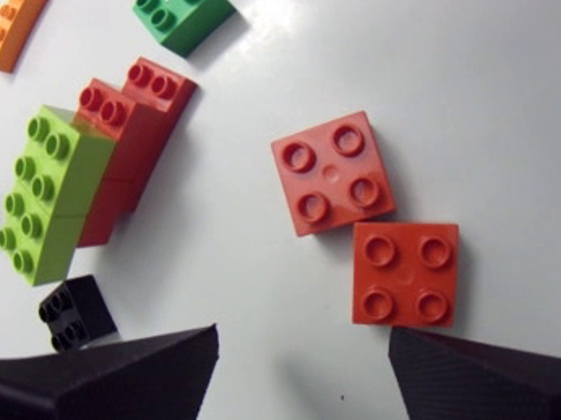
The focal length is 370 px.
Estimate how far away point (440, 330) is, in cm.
12.1
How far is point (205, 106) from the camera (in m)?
0.138
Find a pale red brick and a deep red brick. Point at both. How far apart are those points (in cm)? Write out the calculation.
Pale red brick: pixel (334, 172), depth ≈ 10.8 cm
Deep red brick: pixel (404, 273), depth ≈ 10.4 cm
Gap in the image plane ≈ 3.6 cm
Depth gap = 10.8 - 10.4 = 0.4 cm
Straight-line distance = sqrt(gap in the image plane^2 + depth gap^2) = sqrt(3.6^2 + 0.4^2) = 3.6 cm
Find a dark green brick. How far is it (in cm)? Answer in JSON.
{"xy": [184, 7], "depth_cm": 11.8}
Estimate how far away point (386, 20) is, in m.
0.116
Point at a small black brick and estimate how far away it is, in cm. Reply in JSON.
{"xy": [78, 312], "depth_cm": 14.4}
